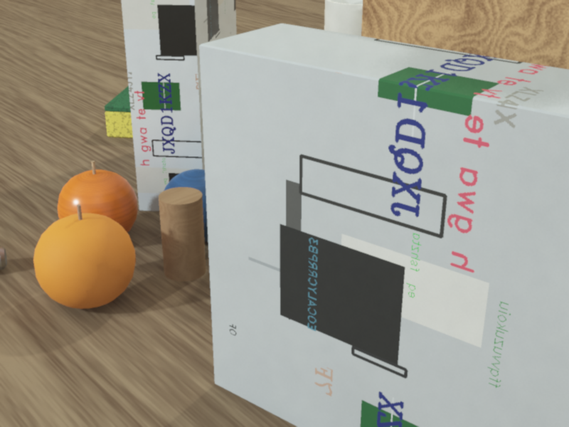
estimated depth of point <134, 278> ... 22.0 inches
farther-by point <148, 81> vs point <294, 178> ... 10.1 inches
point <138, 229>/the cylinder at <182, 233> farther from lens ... Point <138, 229>
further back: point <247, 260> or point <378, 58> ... Point <247, 260>
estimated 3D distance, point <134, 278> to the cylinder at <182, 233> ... 2.1 inches
